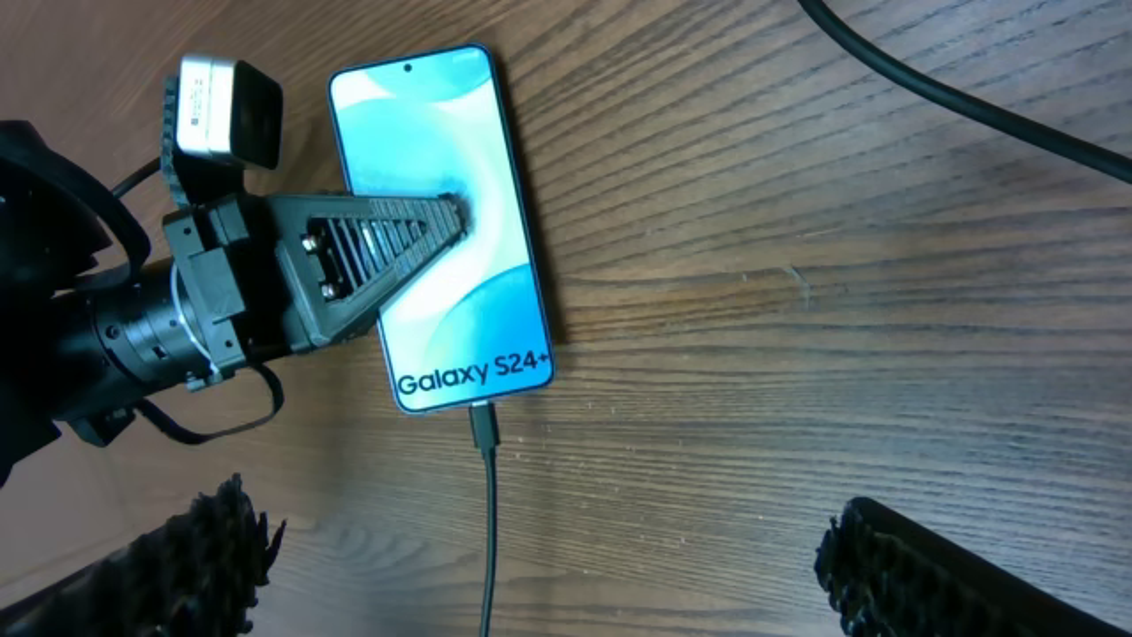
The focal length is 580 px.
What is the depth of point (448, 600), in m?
0.393
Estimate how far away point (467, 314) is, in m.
0.276
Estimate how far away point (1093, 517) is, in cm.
18.3
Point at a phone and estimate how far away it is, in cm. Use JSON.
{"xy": [421, 131], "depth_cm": 26.8}
